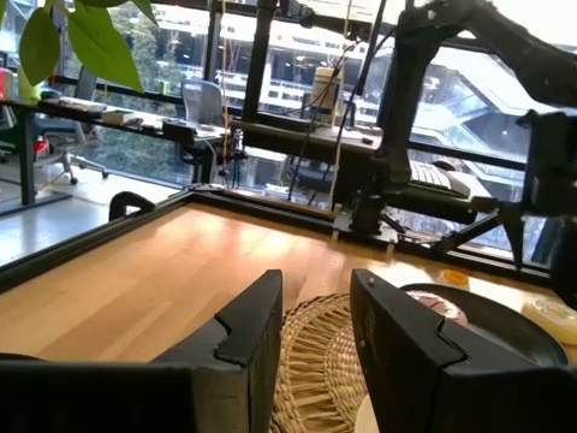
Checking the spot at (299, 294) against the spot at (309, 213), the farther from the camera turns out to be the spot at (309, 213).
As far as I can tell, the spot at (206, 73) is 341.4cm from the camera.
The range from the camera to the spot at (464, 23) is 59.3cm.
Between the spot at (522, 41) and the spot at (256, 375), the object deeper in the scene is the spot at (522, 41).
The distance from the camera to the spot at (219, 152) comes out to 236.8cm.
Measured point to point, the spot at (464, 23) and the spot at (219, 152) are 190.7cm apart.
